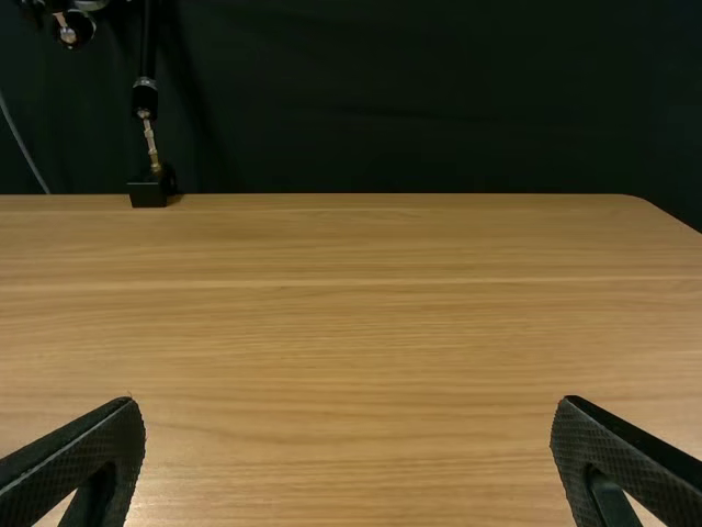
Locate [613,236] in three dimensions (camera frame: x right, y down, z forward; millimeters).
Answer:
(328, -35, 513)

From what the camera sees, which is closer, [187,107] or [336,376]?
[336,376]

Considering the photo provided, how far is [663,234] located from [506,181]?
0.25 meters

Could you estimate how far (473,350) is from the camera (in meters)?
0.34

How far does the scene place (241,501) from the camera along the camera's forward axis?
23.3 cm

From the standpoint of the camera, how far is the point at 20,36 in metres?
0.58

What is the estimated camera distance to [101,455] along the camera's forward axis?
0.263 ft

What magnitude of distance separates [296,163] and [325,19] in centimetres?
21.3

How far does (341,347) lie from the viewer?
341 mm

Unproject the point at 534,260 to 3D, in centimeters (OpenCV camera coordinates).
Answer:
(20.7, -0.5, 46.1)

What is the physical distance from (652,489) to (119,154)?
747 mm

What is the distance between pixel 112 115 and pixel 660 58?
0.81m

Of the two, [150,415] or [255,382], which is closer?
[150,415]

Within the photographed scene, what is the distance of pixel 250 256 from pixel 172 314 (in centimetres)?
11.3

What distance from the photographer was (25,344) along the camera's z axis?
1.119ft

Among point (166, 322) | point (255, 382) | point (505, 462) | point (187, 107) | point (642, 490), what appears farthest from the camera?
point (187, 107)

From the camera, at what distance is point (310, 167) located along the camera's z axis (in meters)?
0.70

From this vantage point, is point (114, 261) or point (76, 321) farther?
point (114, 261)

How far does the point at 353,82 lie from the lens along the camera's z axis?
0.64 meters

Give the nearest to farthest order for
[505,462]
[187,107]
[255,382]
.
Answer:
1. [505,462]
2. [255,382]
3. [187,107]

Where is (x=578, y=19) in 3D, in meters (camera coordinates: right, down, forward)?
(0.331, -0.347, 0.593)

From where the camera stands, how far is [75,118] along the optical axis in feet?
2.08

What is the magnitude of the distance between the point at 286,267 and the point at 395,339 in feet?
0.49
